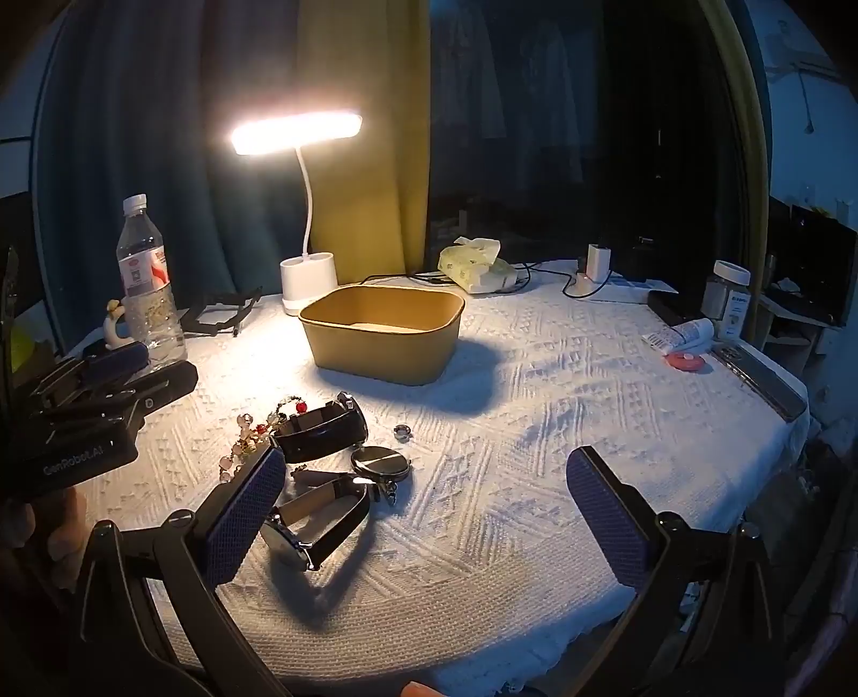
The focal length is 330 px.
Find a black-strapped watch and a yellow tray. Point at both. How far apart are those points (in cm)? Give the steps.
Black-strapped watch: pixel (299, 555), depth ≈ 13.2 cm
Yellow tray: pixel (382, 332), depth ≈ 27.9 cm
Gap across the image ≈ 12.1 cm
Depth gap = 27.9 − 13.2 = 14.7 cm
Distance = √(gap across the image² + depth gap²) = √(12.1² + 14.7²) = 19.0 cm
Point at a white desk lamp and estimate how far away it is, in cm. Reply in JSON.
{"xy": [308, 276], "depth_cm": 49.2}
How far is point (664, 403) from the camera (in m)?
0.252
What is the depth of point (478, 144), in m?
0.567
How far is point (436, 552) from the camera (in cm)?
15.9
